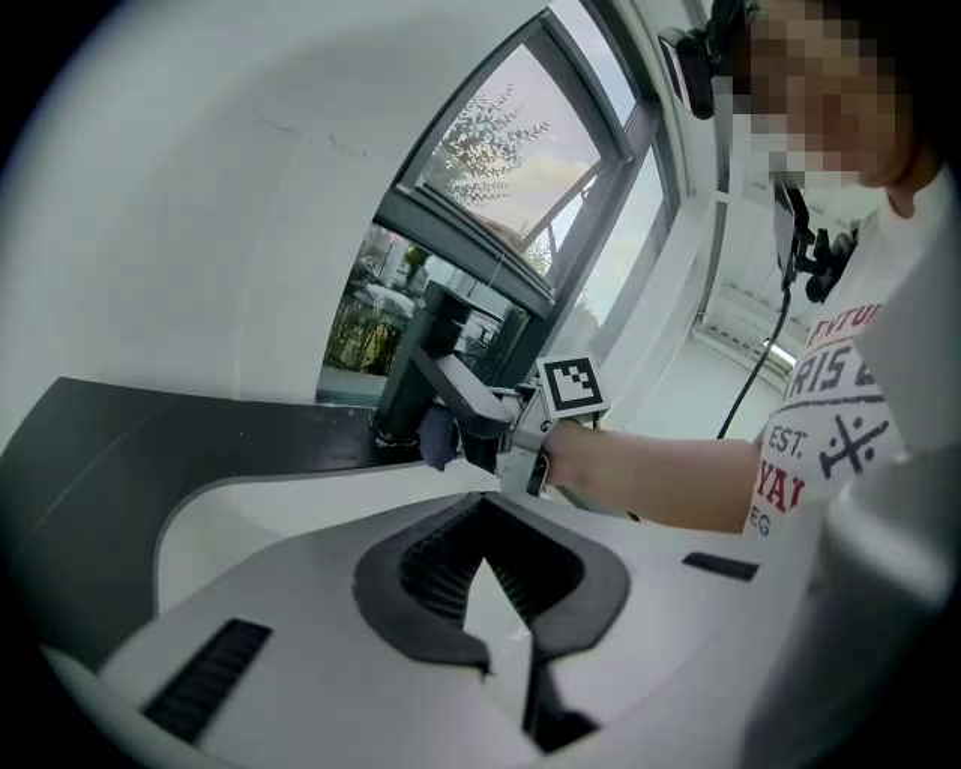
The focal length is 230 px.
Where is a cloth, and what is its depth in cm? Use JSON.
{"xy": [437, 434], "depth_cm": 24.2}
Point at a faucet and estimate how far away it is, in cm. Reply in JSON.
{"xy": [428, 368], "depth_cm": 18.9}
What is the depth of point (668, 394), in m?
3.218
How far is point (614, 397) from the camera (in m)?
1.449
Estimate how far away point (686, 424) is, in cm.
301.2
